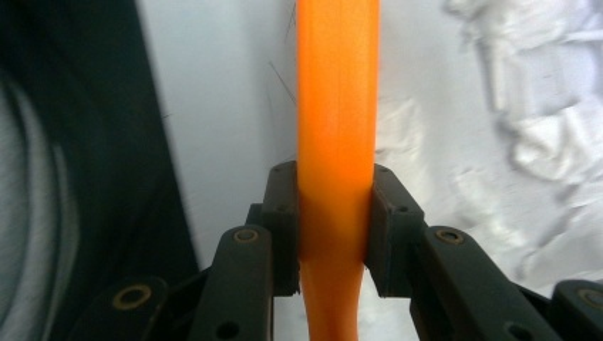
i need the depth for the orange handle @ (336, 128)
It's about 8.3cm away.

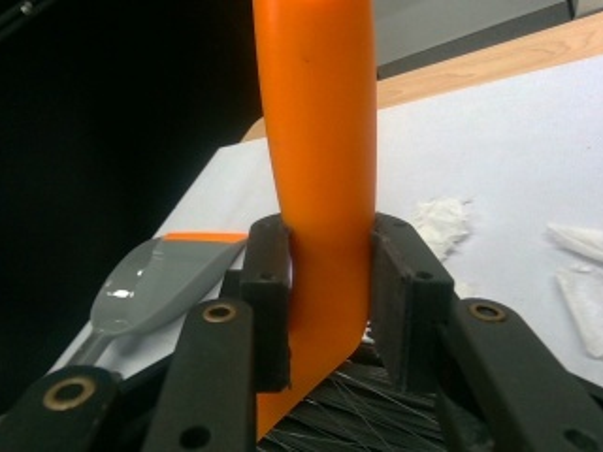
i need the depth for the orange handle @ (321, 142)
It's about 8.5cm away.

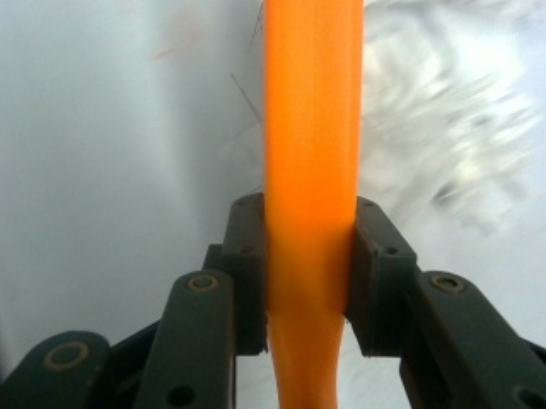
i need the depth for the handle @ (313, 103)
It's about 8.2cm away.

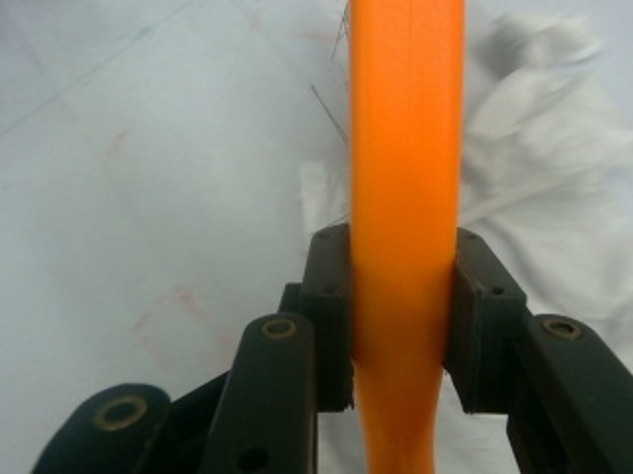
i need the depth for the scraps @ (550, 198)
It's about 15.8cm away.

